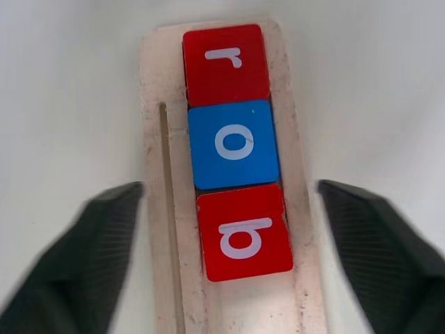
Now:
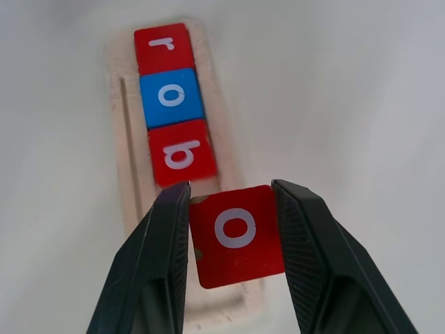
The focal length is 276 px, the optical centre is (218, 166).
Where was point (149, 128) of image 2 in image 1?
[199, 190]
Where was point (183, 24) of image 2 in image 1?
[256, 26]
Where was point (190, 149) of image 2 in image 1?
[258, 231]
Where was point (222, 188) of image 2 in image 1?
[298, 290]
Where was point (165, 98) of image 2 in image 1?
[225, 146]
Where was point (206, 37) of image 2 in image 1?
[288, 48]
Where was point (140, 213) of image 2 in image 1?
[179, 313]
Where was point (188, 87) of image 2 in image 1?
[259, 131]
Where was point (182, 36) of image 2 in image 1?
[254, 46]
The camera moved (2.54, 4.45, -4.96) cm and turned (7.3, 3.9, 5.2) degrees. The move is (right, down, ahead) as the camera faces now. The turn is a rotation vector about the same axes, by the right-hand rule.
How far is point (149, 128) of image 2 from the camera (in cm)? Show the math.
Match in image 1: (199, 190)
Lens distortion: small
With the camera's turn undone = (199, 190) rotated by (-7.3, -3.9, -5.2) degrees = (183, 229)
Parallax in y = 229 - 128 = 101 px
Pixels from centre = 229 - 166 = 63 px
Depth = (focal length * move down - pixels from centre * move ahead) / parallax = (276 * 4.45 - 63 * (-4.96)) / 101 = (1228.2 - (-312.48)) / 101 = 1540.68 / 101 = 15.3 cm
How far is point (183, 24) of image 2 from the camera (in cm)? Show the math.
Match in image 1: (256, 26)
Lens distortion: small
With the camera's turn undone = (256, 26) rotated by (-7.3, -3.9, -5.2) degrees = (225, 67)
Parallax in y = 67 - 24 = 43 px
Pixels from centre = 67 - 166 = -99 px
Depth = (focal length * move down - pixels from centre * move ahead) / parallax = (276 * 4.45 - (-99) * (-4.96)) / 43 = (1228.2 - 491.04) / 43 = 737.16 / 43 = 17.1 cm
